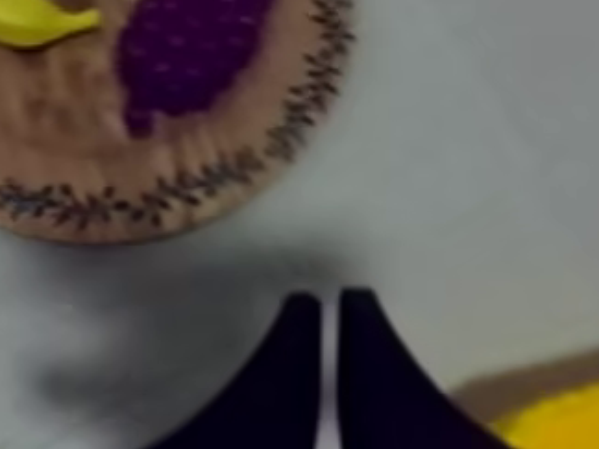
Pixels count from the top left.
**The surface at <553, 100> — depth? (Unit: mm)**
approximately 448 millimeters

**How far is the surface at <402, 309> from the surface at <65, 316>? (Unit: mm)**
approximately 184 millimeters

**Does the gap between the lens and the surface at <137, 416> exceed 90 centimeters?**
no

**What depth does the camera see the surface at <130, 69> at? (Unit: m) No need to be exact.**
approximately 0.35 meters

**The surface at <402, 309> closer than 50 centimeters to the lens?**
yes

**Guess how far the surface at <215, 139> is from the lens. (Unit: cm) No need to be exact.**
approximately 38 centimeters

